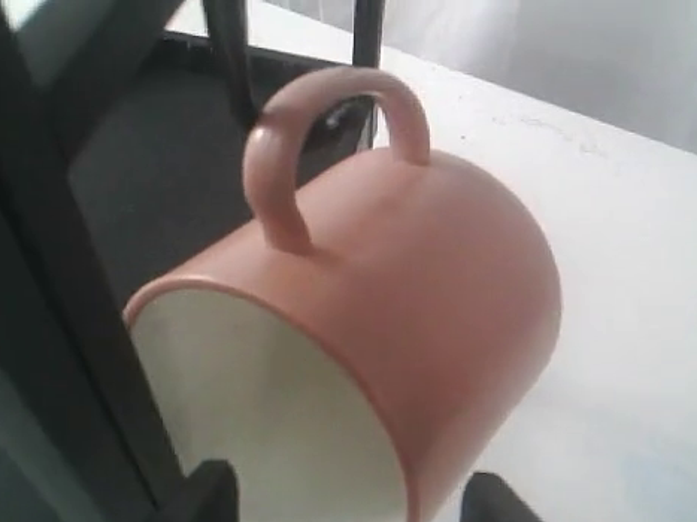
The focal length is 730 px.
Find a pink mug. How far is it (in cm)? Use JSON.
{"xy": [400, 315], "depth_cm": 15.7}
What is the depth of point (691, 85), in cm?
61.2
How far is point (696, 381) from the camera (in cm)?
44.1
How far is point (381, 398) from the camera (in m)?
0.146
